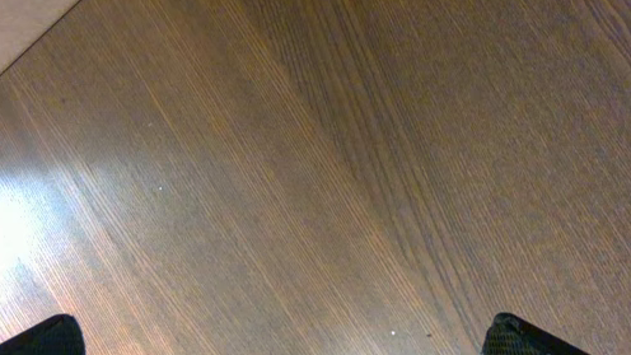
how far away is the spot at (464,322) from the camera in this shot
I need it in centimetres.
Approximately 29.8 centimetres

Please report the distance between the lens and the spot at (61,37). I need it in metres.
Approximately 0.317 metres

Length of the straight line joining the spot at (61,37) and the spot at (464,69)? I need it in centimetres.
Approximately 30.5 centimetres

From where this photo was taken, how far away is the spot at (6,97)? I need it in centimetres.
Approximately 33.3 centimetres

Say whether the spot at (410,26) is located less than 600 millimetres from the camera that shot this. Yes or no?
Yes

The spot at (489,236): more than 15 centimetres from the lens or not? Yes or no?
Yes

